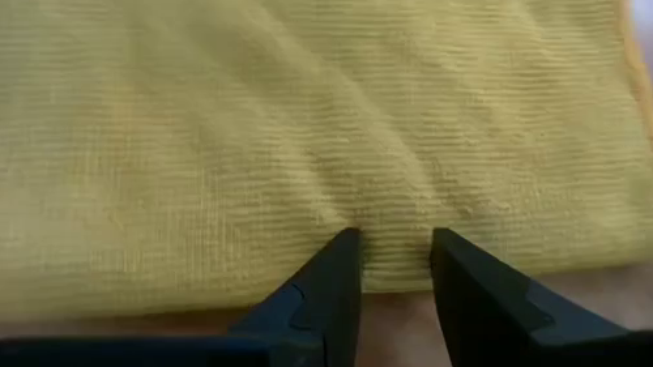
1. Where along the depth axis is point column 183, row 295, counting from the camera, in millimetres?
106 millimetres
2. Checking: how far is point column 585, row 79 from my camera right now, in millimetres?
125 millimetres
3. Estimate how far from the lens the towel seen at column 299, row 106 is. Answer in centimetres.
11.7 centimetres
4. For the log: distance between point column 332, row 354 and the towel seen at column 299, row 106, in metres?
0.072 metres
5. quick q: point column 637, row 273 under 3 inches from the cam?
no
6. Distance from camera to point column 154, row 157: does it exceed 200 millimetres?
no
